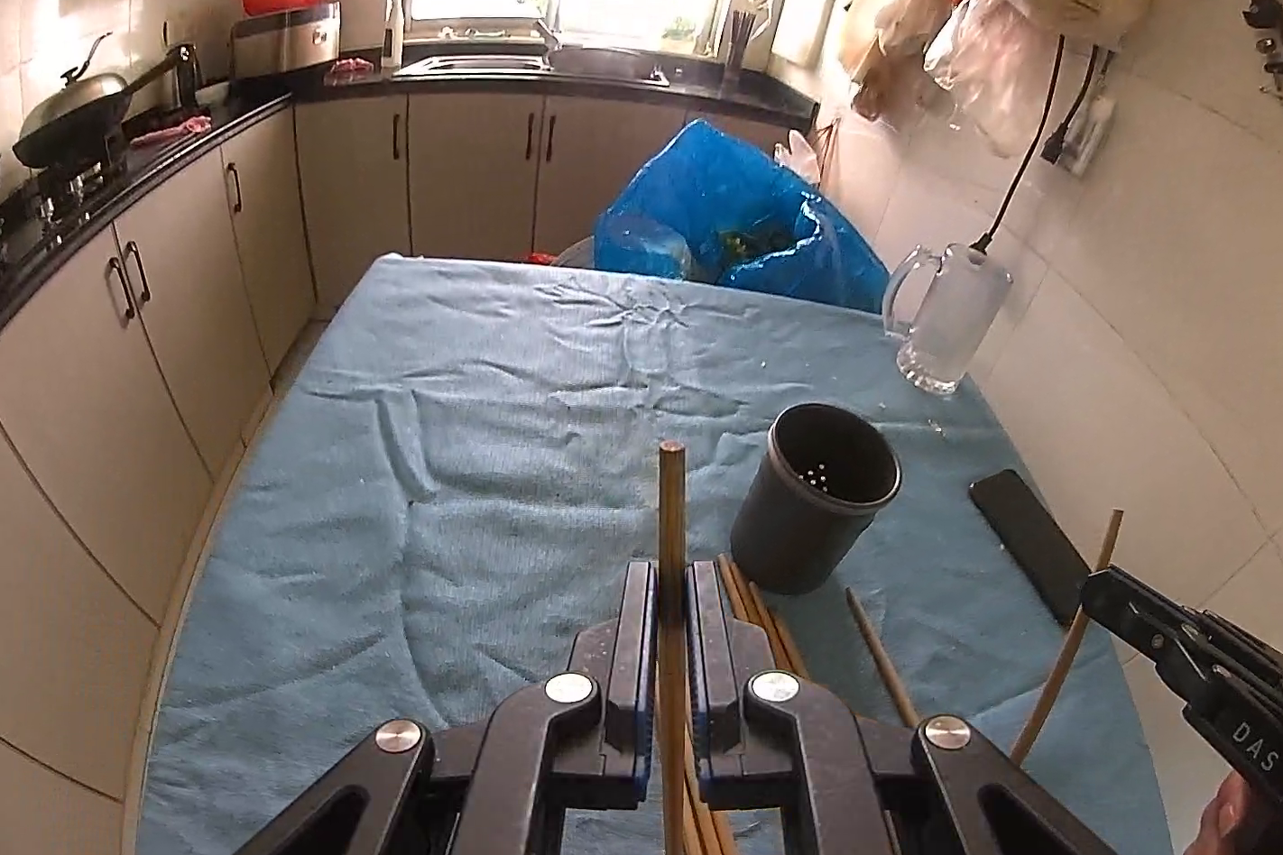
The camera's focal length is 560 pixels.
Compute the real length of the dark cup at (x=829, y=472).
~0.122 m.
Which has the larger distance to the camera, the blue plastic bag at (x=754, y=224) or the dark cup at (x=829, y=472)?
The blue plastic bag.
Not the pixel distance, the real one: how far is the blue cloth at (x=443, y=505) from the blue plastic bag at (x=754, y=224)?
~0.706 m.
